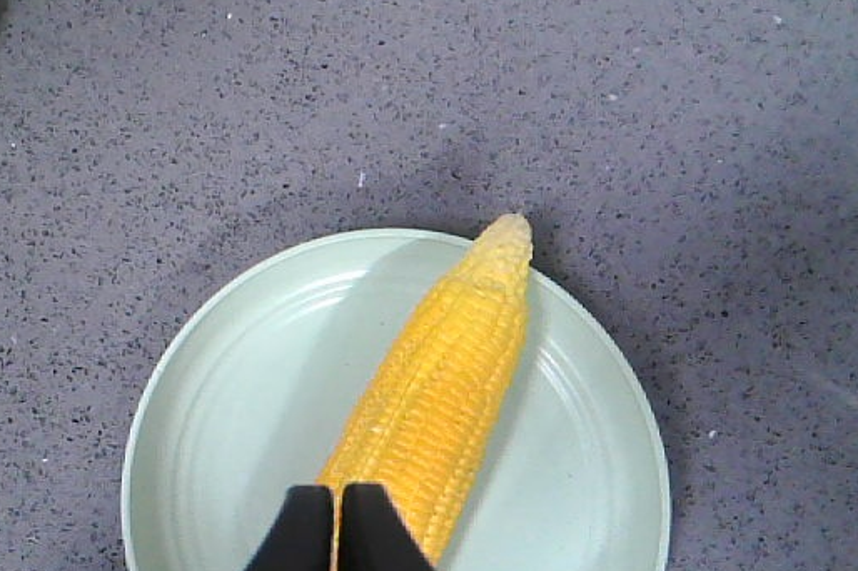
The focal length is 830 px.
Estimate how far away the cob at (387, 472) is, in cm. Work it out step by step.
Actual size ≈ 4.8 cm
Opposite edges: (335, 447), (463, 509)
Size in pixels = √((463 - 335)² + (509 - 447)²) = 142 px
Depth = focal length · actual size / size in pixels = 830 · 4.8 / 142 = 28.1 cm
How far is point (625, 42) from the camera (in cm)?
36.8
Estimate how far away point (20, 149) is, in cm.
35.8
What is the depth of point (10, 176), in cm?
35.5
